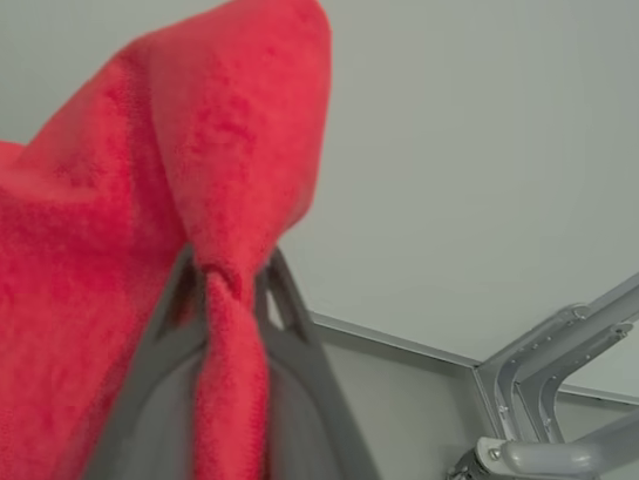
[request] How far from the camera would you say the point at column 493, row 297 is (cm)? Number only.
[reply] 76.7
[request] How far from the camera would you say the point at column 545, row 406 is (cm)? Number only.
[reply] 81.7
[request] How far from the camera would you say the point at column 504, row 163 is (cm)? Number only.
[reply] 59.1
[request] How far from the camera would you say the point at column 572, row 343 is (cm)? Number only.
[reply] 77.3
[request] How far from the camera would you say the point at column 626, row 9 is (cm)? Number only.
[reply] 48.9
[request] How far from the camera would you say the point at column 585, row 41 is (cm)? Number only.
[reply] 50.3
